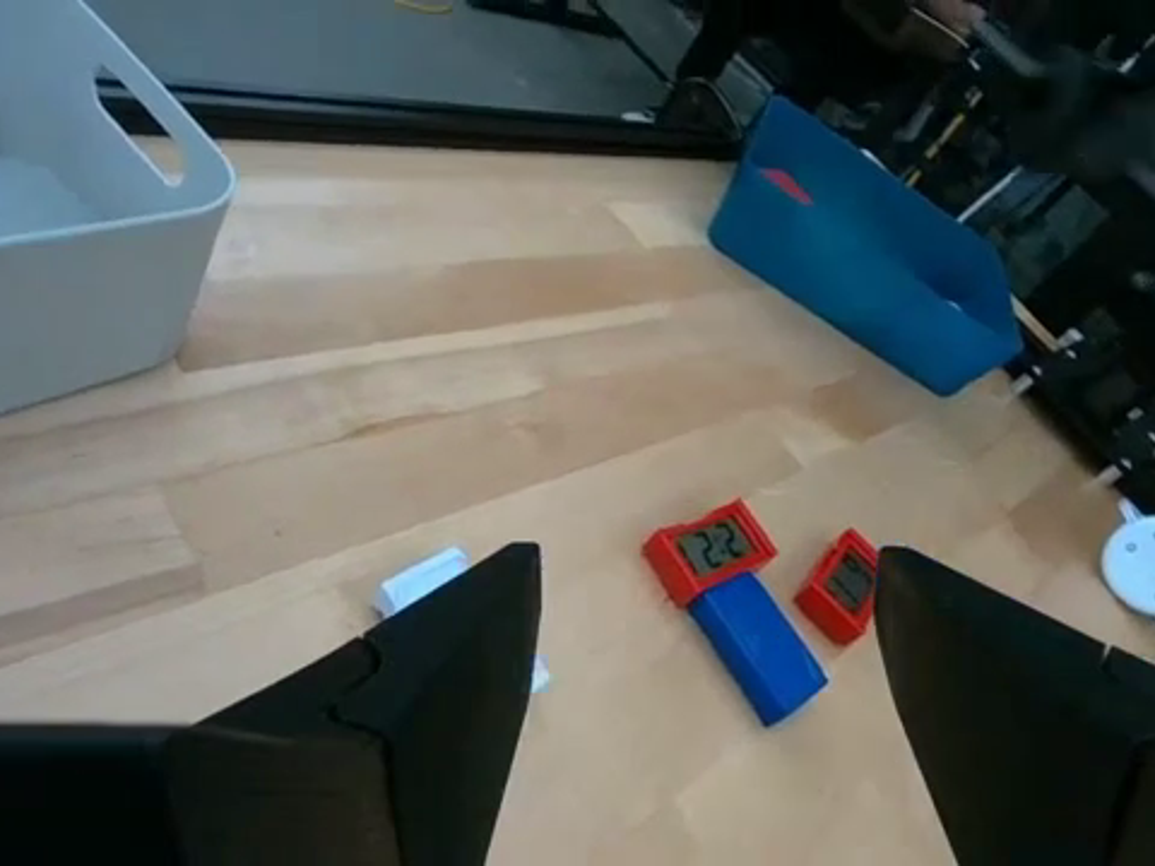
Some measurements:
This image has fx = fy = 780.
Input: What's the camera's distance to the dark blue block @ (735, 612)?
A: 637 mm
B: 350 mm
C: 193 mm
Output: B: 350 mm
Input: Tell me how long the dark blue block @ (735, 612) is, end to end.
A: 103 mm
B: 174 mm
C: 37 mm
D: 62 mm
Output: D: 62 mm
